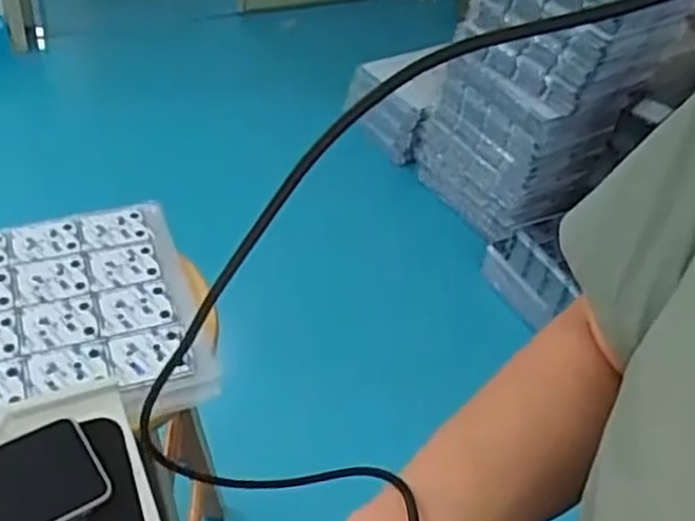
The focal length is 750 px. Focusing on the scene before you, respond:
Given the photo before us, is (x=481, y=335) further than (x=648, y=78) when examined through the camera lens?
Yes

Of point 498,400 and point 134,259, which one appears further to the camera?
point 134,259

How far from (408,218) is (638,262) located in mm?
1492

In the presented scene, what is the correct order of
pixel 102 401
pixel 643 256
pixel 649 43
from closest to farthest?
pixel 643 256, pixel 102 401, pixel 649 43

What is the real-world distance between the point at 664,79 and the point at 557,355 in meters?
1.285

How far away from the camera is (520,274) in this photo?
5.321 feet

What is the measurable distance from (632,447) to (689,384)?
0.135 ft

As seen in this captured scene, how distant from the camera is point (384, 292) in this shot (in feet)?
6.253

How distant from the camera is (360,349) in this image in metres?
1.877

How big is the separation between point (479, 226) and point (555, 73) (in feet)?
1.489

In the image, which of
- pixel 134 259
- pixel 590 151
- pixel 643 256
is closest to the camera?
pixel 643 256

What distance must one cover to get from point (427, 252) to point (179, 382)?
1315 millimetres

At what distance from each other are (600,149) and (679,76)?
21.1 cm

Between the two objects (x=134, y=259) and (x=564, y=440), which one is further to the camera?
(x=134, y=259)

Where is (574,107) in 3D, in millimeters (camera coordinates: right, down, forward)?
(446, -301, 1494)

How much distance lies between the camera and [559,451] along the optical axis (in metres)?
0.439

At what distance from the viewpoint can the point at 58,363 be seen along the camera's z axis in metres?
0.659

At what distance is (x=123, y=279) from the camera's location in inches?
29.08

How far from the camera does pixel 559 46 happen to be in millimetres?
1451

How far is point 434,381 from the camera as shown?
192.0 centimetres

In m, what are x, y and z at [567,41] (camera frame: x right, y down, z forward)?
(0.413, -0.413, 1.429)

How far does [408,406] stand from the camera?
1909 mm

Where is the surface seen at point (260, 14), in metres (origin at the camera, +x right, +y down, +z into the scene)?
(-0.322, -0.911, 2.752)
